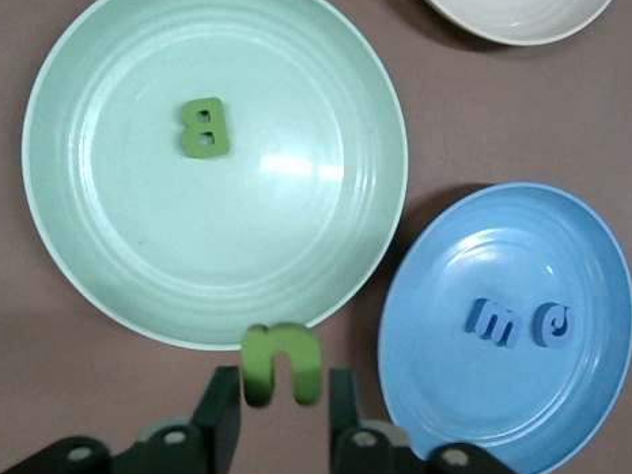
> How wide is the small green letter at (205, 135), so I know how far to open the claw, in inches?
0.8 in
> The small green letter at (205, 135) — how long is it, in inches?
1.2 in
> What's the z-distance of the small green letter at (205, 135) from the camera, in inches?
11.0 in
